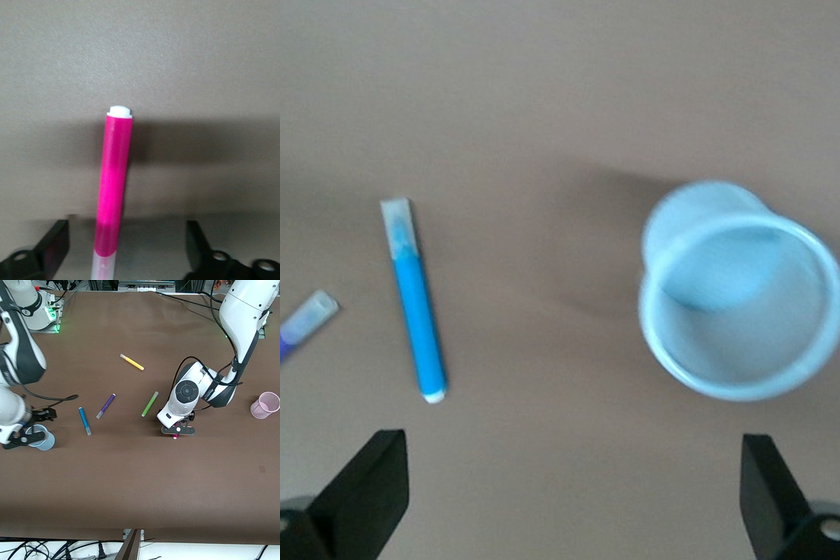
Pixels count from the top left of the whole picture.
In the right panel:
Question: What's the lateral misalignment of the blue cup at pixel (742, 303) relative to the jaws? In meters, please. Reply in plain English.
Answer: The horizontal offset in the image from the tool tip to the blue cup at pixel (742, 303) is 0.090 meters right.

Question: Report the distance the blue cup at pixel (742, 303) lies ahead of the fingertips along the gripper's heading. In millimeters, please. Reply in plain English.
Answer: Only counting the approach direction, the blue cup at pixel (742, 303) is forward of the fingertip plane by 187 millimeters.

